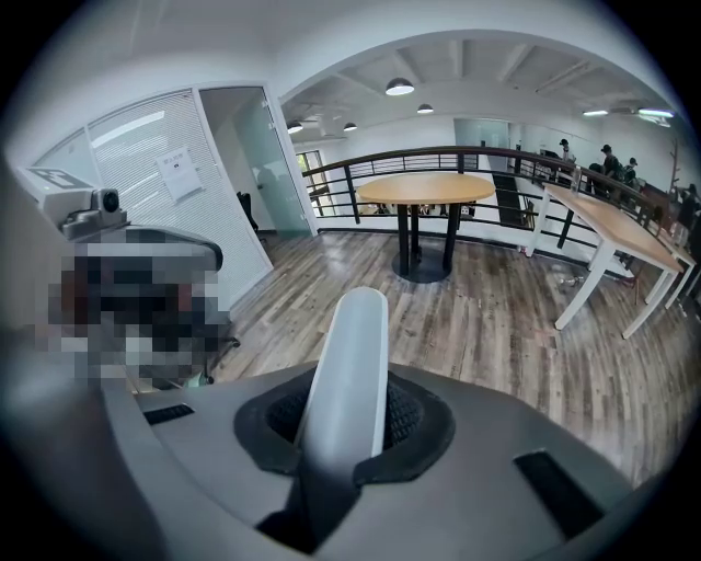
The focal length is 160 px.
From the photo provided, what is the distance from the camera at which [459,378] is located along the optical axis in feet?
2.34

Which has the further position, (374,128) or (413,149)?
(374,128)

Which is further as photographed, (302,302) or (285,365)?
(302,302)

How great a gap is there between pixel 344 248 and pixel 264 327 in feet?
4.16

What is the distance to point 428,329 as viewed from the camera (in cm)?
98.9

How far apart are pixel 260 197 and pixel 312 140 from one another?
378.0 centimetres

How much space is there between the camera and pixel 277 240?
289.3 cm

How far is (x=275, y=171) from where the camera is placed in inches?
83.02

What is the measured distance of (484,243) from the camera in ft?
4.82

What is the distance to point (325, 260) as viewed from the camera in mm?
1931

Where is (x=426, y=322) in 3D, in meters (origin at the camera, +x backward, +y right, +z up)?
(-1.029, 0.531, -0.299)

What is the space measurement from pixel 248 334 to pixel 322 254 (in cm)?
123.2

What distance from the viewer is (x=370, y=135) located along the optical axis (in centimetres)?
529.1

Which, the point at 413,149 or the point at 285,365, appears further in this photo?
the point at 413,149

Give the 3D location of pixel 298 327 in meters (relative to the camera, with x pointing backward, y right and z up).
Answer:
(-1.267, -0.389, -0.392)

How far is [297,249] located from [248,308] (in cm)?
112.9

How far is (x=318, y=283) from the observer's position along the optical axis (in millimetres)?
1633

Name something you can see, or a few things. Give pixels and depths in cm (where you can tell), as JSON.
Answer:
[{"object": "round pedestal table", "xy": [426, 187], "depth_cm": 88.6}, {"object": "glass door", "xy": [263, 152]}]
